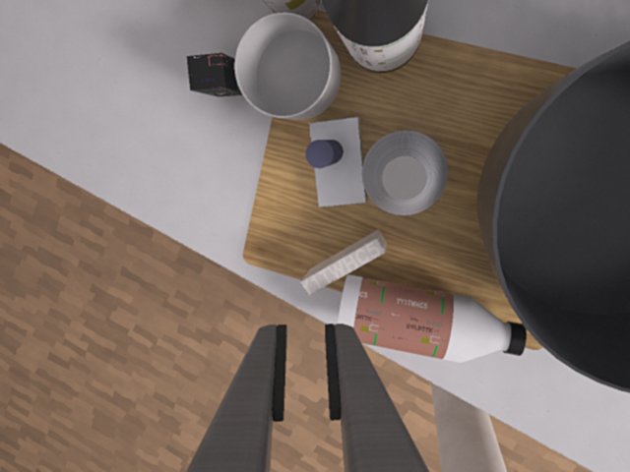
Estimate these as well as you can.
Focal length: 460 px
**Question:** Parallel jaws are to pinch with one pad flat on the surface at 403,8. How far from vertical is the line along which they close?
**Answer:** ~64°

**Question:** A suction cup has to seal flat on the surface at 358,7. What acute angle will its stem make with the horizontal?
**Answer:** ~26°

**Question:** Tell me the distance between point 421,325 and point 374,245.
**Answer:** ~8.3 centimeters

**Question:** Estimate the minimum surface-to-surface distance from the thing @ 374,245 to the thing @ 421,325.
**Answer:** ~0.4 centimeters

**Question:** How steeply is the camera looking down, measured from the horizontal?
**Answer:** ~74°

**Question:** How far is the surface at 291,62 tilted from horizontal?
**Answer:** ~0°

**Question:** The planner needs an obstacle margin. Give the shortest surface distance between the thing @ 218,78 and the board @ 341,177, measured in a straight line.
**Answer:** ~7.0 centimeters

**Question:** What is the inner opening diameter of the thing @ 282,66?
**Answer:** ~8.0 centimeters

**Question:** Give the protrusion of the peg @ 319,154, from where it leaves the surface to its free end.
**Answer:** ~6.5 centimeters

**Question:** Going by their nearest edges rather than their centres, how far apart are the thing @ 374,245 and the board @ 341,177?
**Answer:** ~3.1 centimeters

